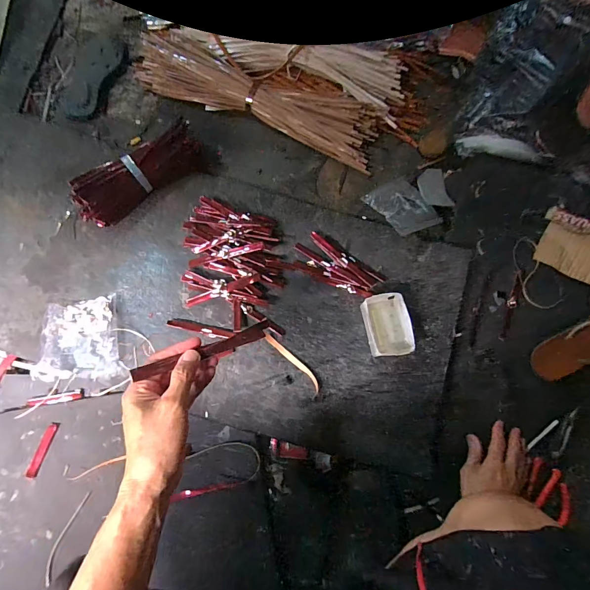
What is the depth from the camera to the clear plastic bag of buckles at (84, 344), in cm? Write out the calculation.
Opposite edges: (30, 372), (125, 372)
True span parallel to the image plane ≈ 16.0 cm
Span in pixels = 125 - 30 = 95 px
Focal length ≈ 340 px
Distance from the camera = focal length * true span / span in pixels = 340 * 16.0 / 95 = 57.3 cm
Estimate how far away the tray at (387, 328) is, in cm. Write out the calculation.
Opposite edges: (380, 293), (395, 356)
True span parallel to the image plane ≈ 11.0 cm
Span in pixels = sqrt((395 - 380)^2 + (356 - 293)^2) = 65 px
Distance from the camera = focal length * true span / span in pixels = 340 * 11.0 / 65 = 57.5 cm
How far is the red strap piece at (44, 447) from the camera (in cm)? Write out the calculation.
Opposite edges: (54, 422), (29, 478)
True span parallel to the image plane ≈ 9.6 cm
Span in pixels = sqrt((54 - 29)^2 + (478 - 422)^2) = 61 px
Distance from the camera = focal length * true span / span in pixels = 340 * 9.6 / 61 = 53.5 cm
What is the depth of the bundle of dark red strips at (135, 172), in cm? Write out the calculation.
Opposite edges: (79, 213), (200, 144)
True span parallel to the image plane ≈ 26.0 cm
Span in pixels = sqrt((200 - 79)^2 + (213 - 144)^2) = 139 px
Distance from the camera = focal length * true span / span in pixels = 340 * 26.0 / 139 = 63.6 cm
